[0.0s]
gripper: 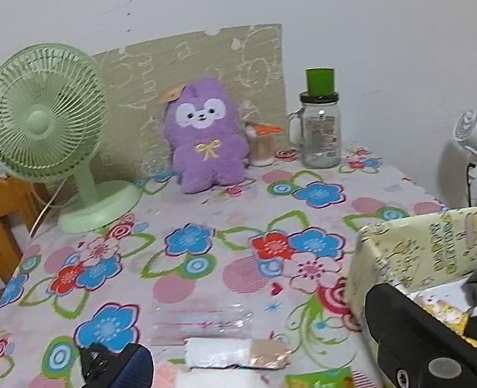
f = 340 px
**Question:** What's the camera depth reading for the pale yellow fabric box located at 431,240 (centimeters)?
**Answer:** 26.8

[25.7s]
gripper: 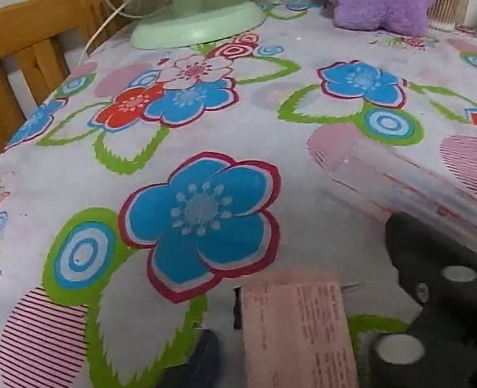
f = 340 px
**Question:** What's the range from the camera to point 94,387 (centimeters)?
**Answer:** 11.3

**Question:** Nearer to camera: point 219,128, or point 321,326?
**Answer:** point 321,326

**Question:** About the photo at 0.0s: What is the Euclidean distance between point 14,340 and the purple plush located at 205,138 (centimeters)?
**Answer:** 43.7

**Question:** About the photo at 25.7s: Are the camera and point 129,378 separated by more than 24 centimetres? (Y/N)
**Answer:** N

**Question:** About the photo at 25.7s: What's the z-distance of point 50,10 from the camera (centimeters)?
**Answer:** 44.7

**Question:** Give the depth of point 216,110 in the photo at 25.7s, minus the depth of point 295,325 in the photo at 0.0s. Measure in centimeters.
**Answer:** -6.5

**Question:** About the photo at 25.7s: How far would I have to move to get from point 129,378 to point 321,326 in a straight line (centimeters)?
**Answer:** 7.8

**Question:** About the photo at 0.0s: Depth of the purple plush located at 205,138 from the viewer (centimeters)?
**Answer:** 59.0

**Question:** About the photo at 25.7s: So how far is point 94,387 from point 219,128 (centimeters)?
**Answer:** 16.8

